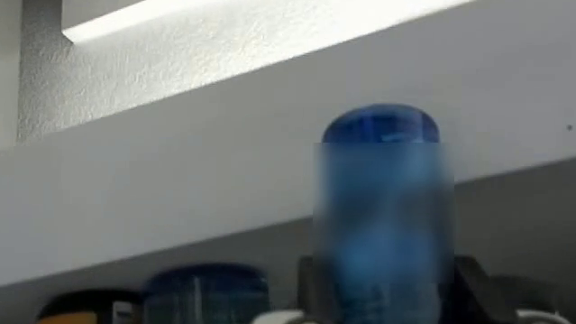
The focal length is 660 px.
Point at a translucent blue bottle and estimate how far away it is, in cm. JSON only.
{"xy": [386, 208], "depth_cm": 15.5}
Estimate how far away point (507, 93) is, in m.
0.186
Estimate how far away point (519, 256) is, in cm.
25.0
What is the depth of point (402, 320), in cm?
14.6
